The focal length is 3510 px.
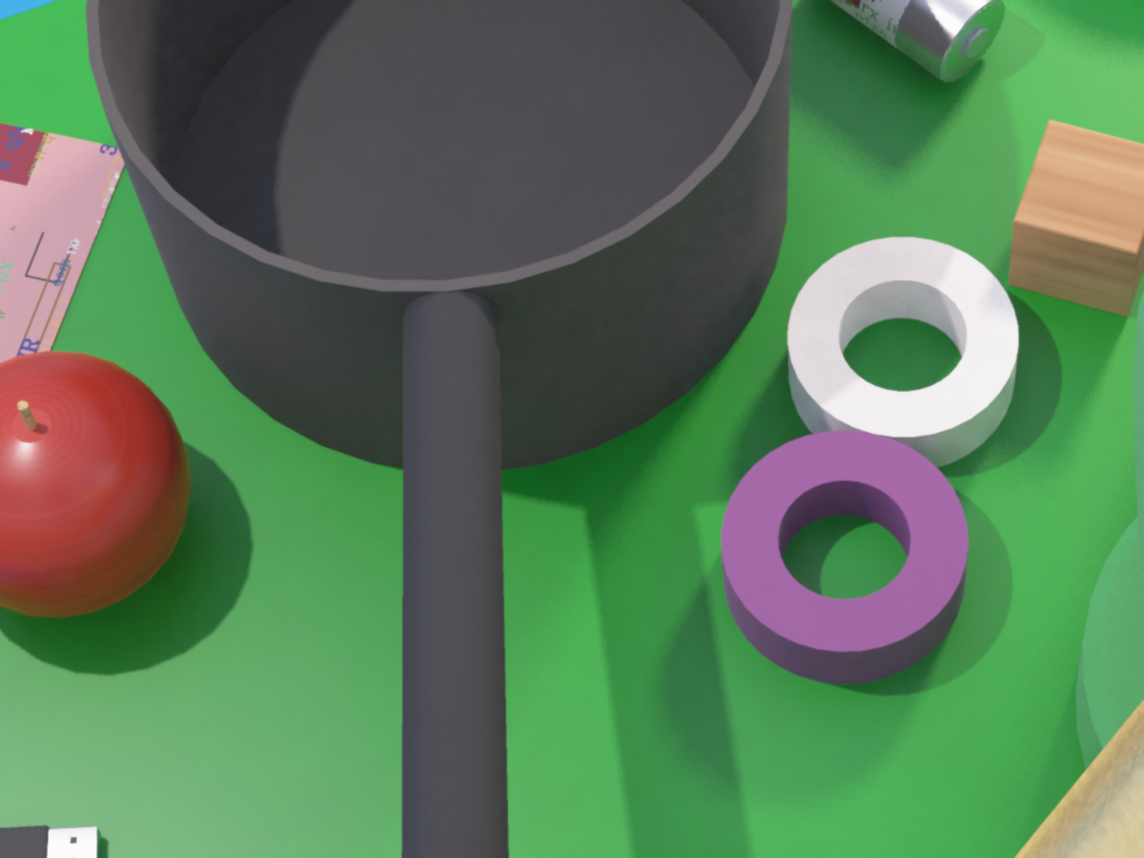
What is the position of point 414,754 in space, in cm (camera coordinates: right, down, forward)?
(-3.3, 6.7, 72.4)

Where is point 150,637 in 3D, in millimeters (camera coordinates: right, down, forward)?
(-104, 52, 868)

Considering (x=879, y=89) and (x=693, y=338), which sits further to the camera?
(x=879, y=89)

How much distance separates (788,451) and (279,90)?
7.10 inches

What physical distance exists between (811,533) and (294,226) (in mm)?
161

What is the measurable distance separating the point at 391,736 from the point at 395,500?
0.211 ft

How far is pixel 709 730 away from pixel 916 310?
125 millimetres

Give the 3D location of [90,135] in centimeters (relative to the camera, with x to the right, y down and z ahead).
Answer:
(-12.9, -7.8, 94.0)

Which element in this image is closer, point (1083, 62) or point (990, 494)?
point (990, 494)

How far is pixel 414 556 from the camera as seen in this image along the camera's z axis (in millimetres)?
757

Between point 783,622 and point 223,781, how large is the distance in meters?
0.141

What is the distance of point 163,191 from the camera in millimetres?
817

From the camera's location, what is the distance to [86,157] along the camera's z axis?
936 millimetres

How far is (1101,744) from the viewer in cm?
80.5

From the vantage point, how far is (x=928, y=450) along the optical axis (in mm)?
867

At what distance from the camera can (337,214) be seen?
0.918 m

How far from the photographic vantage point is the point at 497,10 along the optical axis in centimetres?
94.5

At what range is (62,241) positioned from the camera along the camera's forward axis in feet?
3.030

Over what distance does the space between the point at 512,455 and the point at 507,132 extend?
9.8 cm

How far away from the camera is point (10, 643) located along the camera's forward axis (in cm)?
87.0
